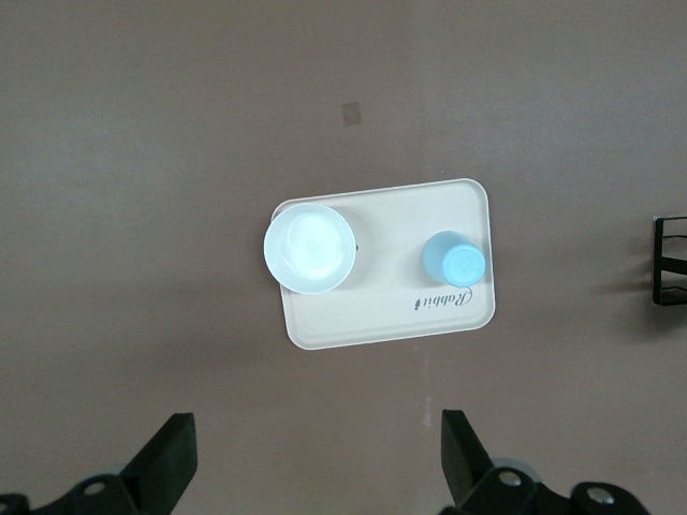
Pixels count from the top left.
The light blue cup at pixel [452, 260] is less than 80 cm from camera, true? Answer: Yes
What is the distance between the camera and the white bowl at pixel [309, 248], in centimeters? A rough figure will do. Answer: 58 cm
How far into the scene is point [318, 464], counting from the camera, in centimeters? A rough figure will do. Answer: 64 cm
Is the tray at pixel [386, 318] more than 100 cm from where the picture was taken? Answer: No
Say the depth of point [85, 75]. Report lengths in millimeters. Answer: 553 mm
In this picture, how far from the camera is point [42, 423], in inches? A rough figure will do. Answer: 25 in
